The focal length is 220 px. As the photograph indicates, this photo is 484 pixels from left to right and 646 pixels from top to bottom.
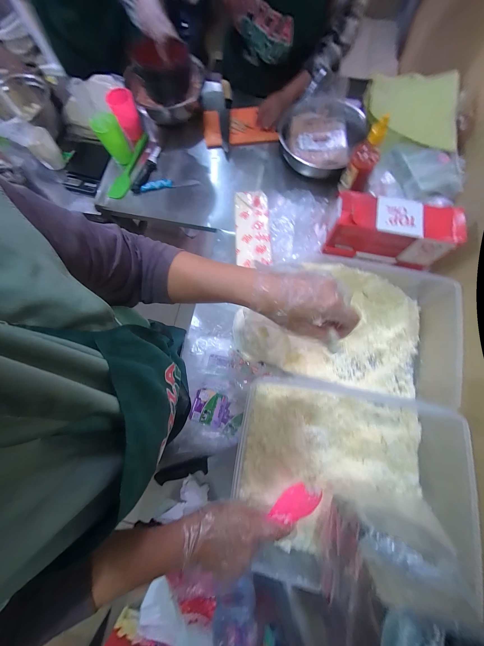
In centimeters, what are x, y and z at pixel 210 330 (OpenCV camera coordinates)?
(-8.5, 2.2, 60.1)

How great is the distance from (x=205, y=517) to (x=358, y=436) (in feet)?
1.09

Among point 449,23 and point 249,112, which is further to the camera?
point 449,23

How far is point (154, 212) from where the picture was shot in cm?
68.6

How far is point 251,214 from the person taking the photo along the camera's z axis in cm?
58.8

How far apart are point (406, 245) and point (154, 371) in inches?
22.99

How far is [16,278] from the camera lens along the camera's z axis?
16.6cm

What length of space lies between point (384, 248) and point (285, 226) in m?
0.27

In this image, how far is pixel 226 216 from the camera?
705mm

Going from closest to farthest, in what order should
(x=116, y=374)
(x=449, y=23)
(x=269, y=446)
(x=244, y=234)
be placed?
(x=116, y=374), (x=269, y=446), (x=244, y=234), (x=449, y=23)

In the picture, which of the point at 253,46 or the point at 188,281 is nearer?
the point at 188,281

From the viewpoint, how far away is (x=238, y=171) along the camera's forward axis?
719mm

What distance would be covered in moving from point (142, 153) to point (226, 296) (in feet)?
2.46

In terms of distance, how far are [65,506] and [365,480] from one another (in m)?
0.48

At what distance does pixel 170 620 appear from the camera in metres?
0.39

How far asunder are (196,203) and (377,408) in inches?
29.17

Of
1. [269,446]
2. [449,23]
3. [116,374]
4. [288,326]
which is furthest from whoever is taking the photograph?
[449,23]

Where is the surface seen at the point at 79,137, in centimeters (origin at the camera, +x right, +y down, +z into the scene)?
(-57.9, -66.0, 79.4)

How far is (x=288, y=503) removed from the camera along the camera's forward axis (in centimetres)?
37.3

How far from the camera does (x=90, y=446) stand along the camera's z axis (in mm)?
211

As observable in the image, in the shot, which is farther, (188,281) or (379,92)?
(379,92)

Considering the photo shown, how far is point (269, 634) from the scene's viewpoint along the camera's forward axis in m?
0.35

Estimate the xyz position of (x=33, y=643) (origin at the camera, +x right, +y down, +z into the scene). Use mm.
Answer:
(-225, 346, 241)
